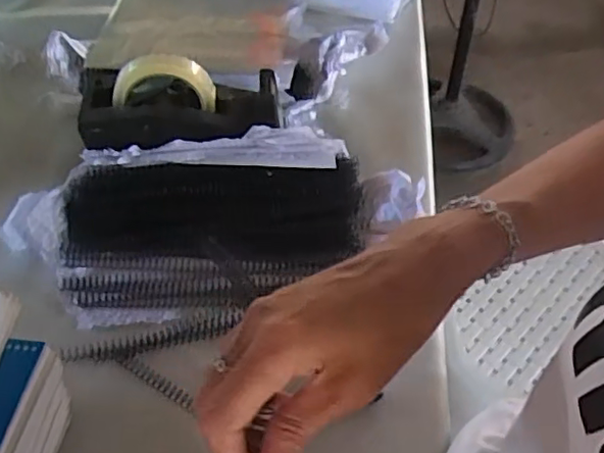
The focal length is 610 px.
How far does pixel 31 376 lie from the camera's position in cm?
40.0

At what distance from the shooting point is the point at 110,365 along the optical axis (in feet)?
1.670

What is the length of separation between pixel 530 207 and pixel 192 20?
0.528 metres

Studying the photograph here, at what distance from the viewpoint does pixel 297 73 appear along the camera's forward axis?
712mm

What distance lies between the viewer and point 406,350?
0.275 meters

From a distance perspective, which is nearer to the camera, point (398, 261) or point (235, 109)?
point (398, 261)

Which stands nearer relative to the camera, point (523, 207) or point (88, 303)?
point (523, 207)

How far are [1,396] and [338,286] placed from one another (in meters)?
0.254

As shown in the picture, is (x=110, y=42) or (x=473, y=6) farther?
(x=473, y=6)

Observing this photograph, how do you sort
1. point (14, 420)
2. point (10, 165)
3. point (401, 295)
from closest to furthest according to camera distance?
point (401, 295), point (14, 420), point (10, 165)

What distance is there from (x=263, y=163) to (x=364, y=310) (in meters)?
0.350

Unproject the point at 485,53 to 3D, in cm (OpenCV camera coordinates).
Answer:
(54.0, -51.1, 182.7)

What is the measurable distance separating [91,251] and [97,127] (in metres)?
0.118

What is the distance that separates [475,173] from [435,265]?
54.71 inches

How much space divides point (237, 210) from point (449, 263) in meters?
0.318

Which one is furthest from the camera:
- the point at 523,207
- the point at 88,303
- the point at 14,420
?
the point at 88,303

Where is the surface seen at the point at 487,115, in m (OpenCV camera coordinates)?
(0.510, -0.305, 1.704)

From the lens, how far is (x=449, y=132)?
5.526 ft

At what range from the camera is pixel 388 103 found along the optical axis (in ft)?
2.362

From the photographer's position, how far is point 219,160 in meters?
0.596

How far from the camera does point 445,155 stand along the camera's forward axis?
1661 mm

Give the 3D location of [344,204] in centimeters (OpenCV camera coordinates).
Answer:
(4.1, -2.1, 59.2)

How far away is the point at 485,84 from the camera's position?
1.785 metres
